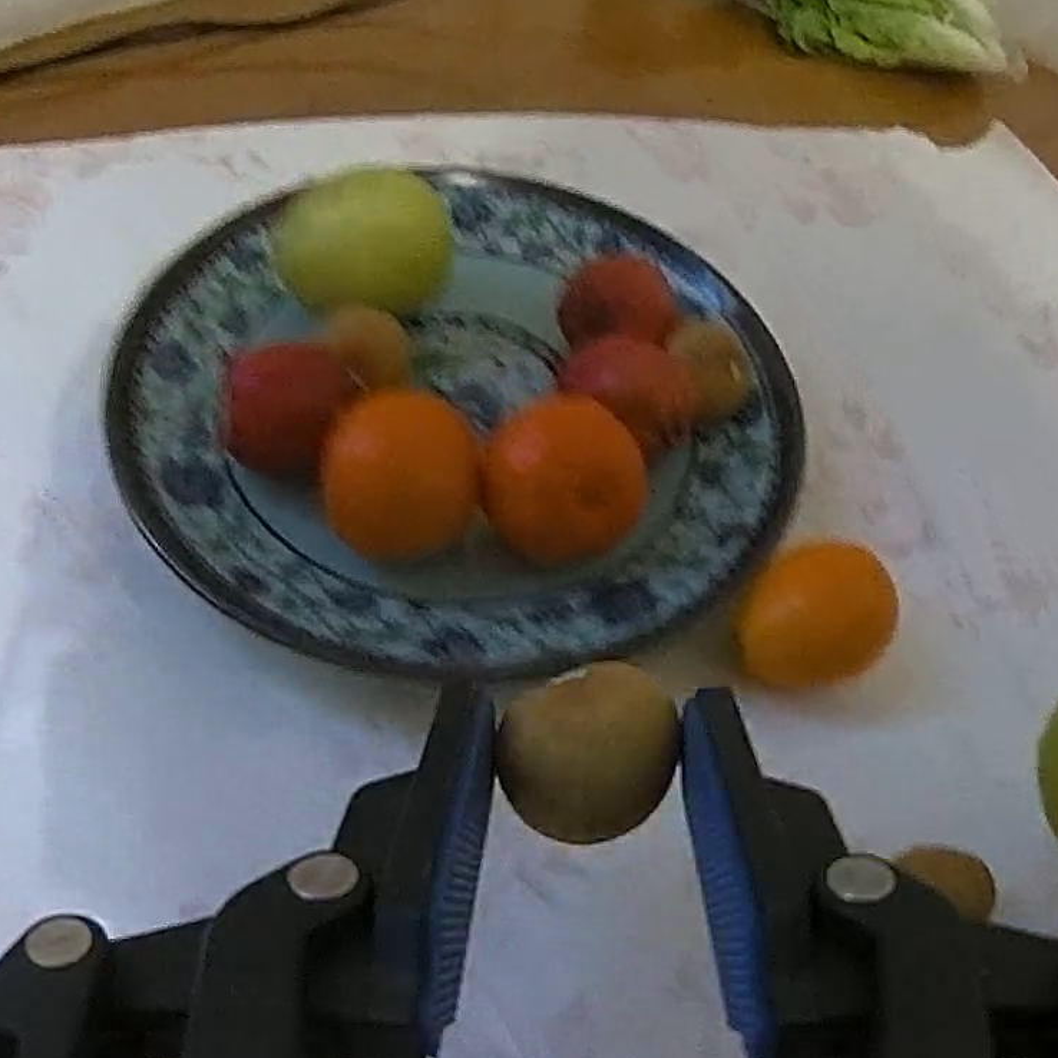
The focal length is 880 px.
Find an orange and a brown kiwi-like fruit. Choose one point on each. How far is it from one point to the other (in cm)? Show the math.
Orange: at (403, 453), depth ≈ 17.1 cm
Brown kiwi-like fruit: at (587, 750), depth ≈ 11.0 cm
Offset in the image plane ≈ 5.4 cm
Depth offset = 17.1 − 11.0 = 6.1 cm
Total distance = √(offset in the image plane² + depth offset²) = √(5.4² + 6.1²) = 8.1 cm
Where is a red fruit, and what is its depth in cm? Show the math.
Position in the image: (284, 394)
Opposite edges: (242, 463), (312, 346)
Size in the image = √((312 − 242)² + (463 − 346)²) = 136 px
Actual size ≈ 3.0 cm
Distance from the camera = focal length × actual size ÷ size in the image = 880 × 3.0 ÷ 136 = 19.4 cm
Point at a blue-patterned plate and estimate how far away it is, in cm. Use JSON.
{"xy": [244, 536], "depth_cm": 18.2}
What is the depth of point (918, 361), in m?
0.28
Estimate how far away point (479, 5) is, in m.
0.42
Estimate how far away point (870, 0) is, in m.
0.46
